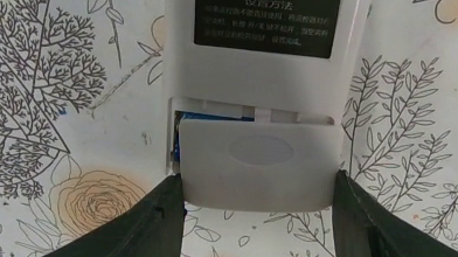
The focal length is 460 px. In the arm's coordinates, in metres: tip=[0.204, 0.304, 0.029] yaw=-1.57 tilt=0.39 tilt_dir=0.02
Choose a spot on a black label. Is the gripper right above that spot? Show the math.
Black label: at (272, 21)
Spot straight below the gripper: (260, 185)
Error right in the image ≈ 0.003 m
Error up in the image ≈ 0.055 m
Image right, in the arm's axes = (cos(yaw), sin(yaw)) = (cos(-1.57), sin(-1.57)) = (0.001, -1.000)
Image up, in the arm's axes = (-sin(yaw), cos(yaw)) = (1.000, 0.001)
Move = error right × image right + error up × image up = 0.003 × (0.001, -1.000) + 0.055 × (1.000, 0.001) = (0.055, -0.003) m
Goal = tip + move = (0.204, 0.304) + (0.055, -0.003) = (0.259, 0.301) m
Length of the move = √(0.055² + (-0.003)²) = 0.055 m
Lined up (within 0.02 m)? 0.055 ≥ 0.02, so no
